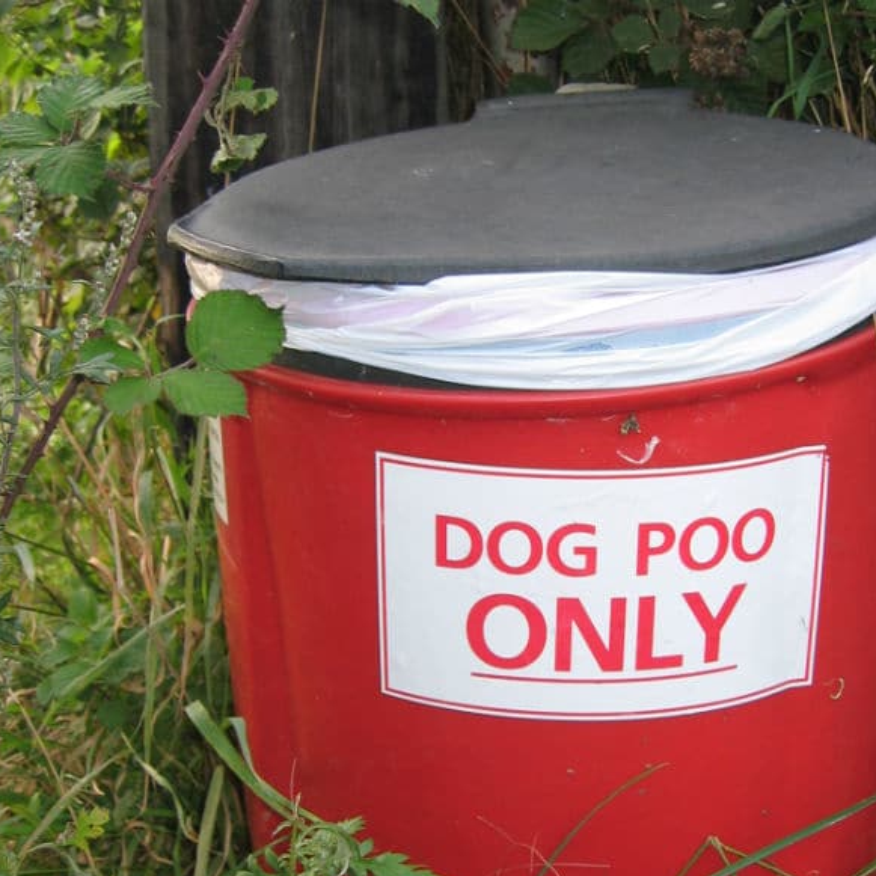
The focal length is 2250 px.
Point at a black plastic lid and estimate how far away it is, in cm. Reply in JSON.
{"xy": [555, 193], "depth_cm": 146.4}
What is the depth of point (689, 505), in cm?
139.9
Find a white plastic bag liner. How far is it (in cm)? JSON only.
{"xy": [597, 317], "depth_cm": 135.2}
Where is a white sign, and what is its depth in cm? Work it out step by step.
Pixel: (599, 584)
Opposite edges: (382, 593), (820, 575)
Size in pixels = sqrt((820 - 382)**2 + (593 - 575)**2) = 438 px
Physical size ~ 27.8 cm
Depth = focal length * physical size / size in pixels = 2250 * 27.8 / 438 = 142.8 cm
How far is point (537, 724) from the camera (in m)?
1.451
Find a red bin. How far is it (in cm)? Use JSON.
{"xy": [579, 546], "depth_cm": 139.8}
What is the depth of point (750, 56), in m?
1.821
